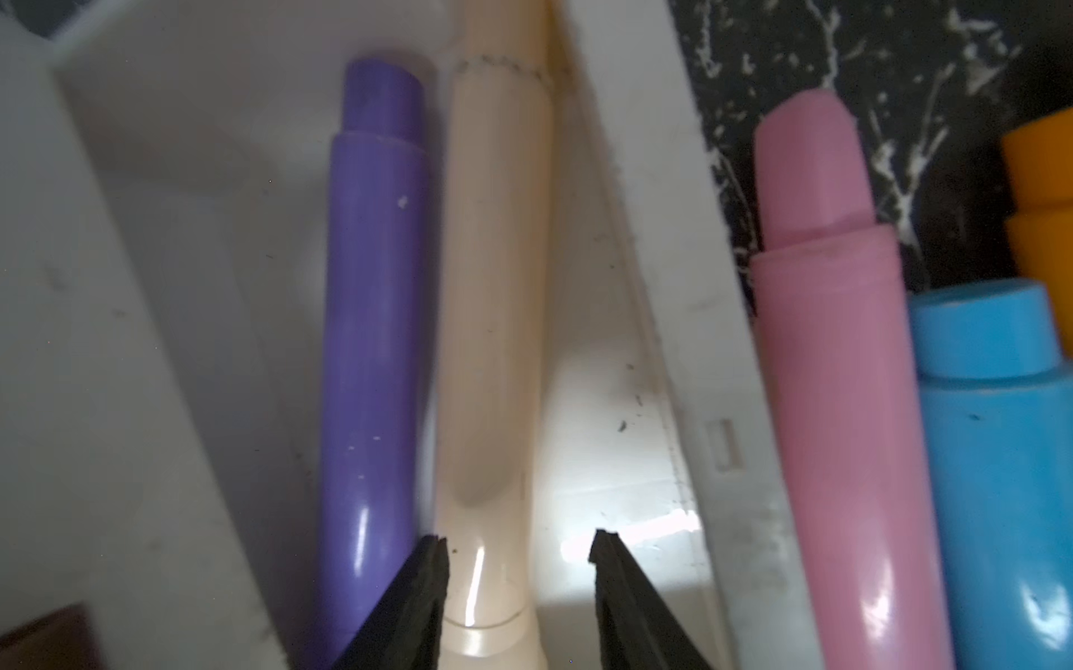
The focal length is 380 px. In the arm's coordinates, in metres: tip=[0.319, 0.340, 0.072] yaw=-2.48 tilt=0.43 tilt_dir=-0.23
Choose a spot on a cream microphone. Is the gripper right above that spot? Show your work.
Cream microphone: pixel (493, 302)
Going straight down, the gripper lands at: (562, 459)
Error right in the image ≈ -0.012 m
Error up in the image ≈ 0.059 m
Image right, in the arm's axes = (cos(yaw), sin(yaw)) = (cos(-2.48), sin(-2.48)) = (-0.789, -0.614)
Image up, in the arm's axes = (-sin(yaw), cos(yaw)) = (0.614, -0.789)
Move = error right × image right + error up × image up = -0.012 × (-0.789, -0.614) + 0.059 × (0.614, -0.789) = (0.046, -0.039) m
Target = tip + move = (0.319, 0.340) + (0.046, -0.039) = (0.365, 0.301) m
Length of the move = √(0.046² + (-0.039)²) = 0.060 m
Lined up (within 0.02 m)? 0.060 ≥ 0.02, so no
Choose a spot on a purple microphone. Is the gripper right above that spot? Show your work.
Purple microphone: pixel (371, 302)
Going straight down, the gripper lands at: (562, 459)
Error right in the image ≈ -0.056 m
Error up in the image ≈ 0.058 m
Image right, in the arm's axes = (cos(yaw), sin(yaw)) = (cos(-2.48), sin(-2.48)) = (-0.789, -0.614)
Image up, in the arm's axes = (-sin(yaw), cos(yaw)) = (0.614, -0.789)
Move = error right × image right + error up × image up = -0.056 × (-0.789, -0.614) + 0.058 × (0.614, -0.789) = (0.080, -0.011) m
Target = tip + move = (0.319, 0.340) + (0.080, -0.011) = (0.399, 0.329) m
Length of the move = √(0.080² + (-0.011)²) = 0.081 m
Lined up (within 0.02 m)? 0.081 ≥ 0.02, so no
